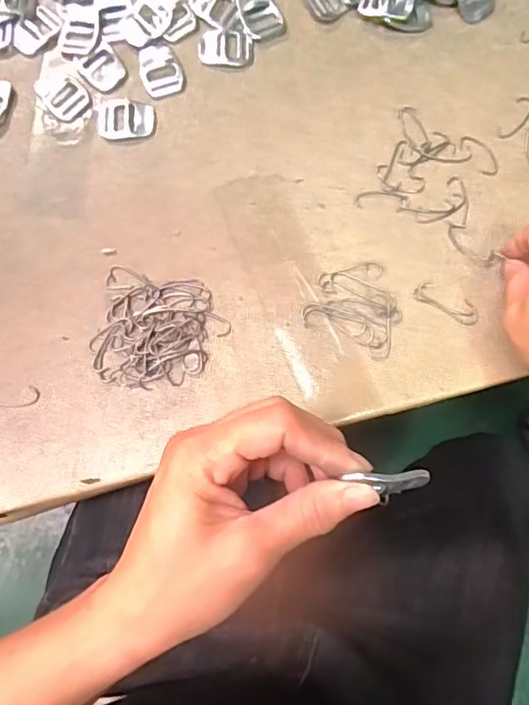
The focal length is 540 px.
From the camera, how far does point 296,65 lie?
1.303ft

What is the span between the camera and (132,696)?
321 mm

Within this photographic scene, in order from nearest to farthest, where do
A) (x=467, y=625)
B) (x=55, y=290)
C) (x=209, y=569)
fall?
(x=209, y=569), (x=55, y=290), (x=467, y=625)

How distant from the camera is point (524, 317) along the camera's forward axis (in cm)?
29.2

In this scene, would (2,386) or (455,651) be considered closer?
(2,386)

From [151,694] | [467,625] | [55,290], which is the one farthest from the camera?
[467,625]

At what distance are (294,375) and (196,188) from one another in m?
0.148

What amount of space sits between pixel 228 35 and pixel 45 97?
0.459ft

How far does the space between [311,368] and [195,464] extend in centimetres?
15.8

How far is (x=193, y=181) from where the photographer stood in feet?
1.245

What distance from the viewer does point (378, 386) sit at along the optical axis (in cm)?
35.0

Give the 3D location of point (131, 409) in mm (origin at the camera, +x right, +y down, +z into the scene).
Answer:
(-86, 37, 349)

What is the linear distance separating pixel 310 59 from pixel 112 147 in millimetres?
159

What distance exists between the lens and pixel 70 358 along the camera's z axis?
35.7 centimetres

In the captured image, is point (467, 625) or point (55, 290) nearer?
point (55, 290)

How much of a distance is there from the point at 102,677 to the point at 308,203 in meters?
0.297

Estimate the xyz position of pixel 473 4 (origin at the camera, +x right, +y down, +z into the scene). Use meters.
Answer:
(0.153, -0.254, 0.397)

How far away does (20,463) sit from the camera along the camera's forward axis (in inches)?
13.64

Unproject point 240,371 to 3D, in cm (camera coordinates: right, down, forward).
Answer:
(-1.6, 1.3, 35.6)

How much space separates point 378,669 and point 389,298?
0.248 meters

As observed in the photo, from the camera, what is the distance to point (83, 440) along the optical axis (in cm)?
34.7

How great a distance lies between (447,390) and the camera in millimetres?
352

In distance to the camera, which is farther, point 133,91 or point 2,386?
point 133,91
